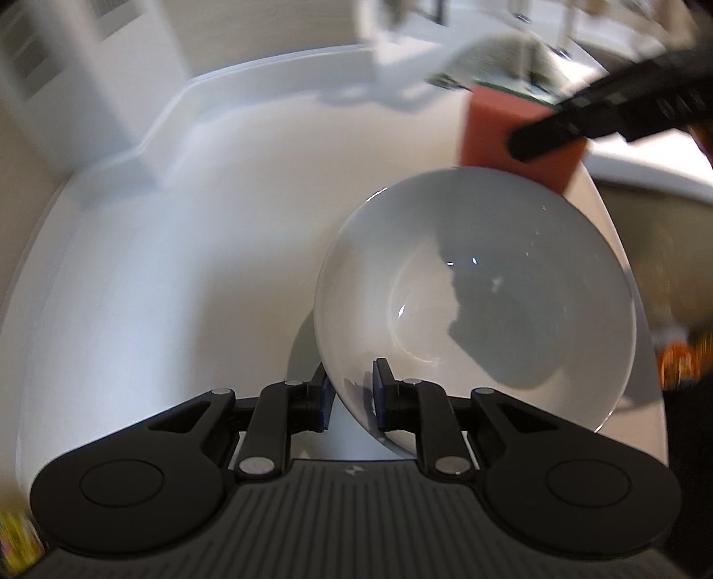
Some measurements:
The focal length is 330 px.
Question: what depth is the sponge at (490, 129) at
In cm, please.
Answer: 14.7 cm

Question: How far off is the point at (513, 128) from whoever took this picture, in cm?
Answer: 13.8 cm

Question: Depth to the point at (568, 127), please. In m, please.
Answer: 0.114 m

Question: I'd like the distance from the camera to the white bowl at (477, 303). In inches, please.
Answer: 7.3 in

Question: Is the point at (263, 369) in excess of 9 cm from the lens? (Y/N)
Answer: Y

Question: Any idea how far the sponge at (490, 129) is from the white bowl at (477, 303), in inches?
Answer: 3.9 in

